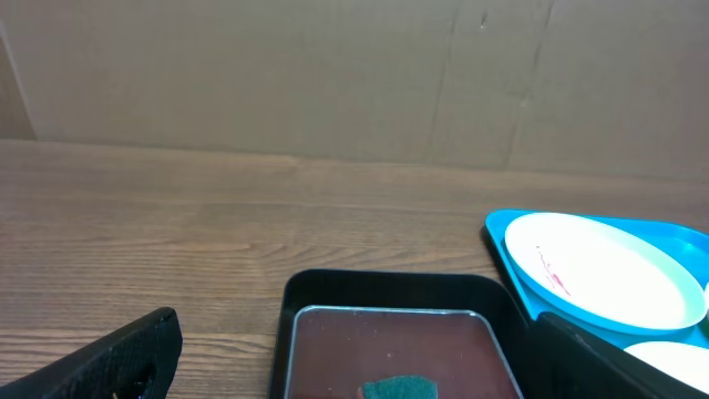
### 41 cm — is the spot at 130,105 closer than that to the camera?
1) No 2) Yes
1

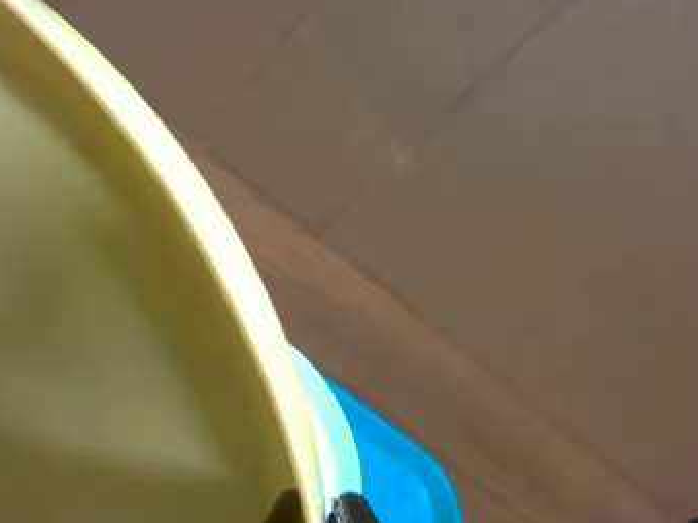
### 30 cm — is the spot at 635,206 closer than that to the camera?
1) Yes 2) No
2

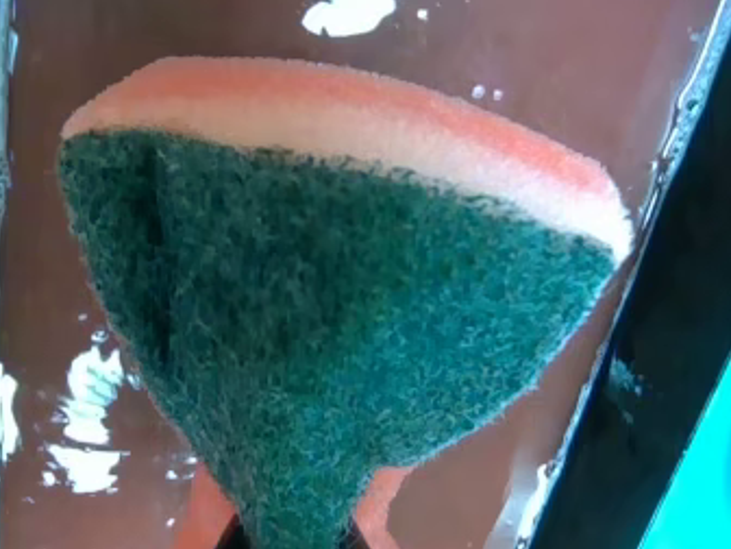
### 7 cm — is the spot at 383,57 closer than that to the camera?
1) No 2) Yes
1

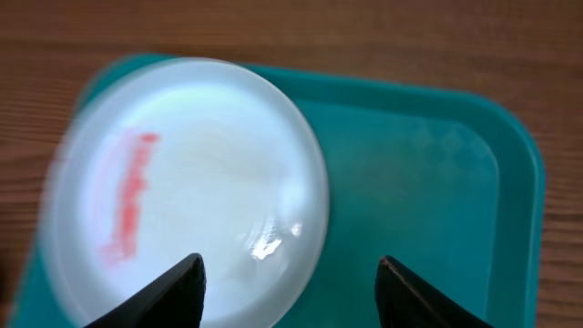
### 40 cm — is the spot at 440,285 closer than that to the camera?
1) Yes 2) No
1

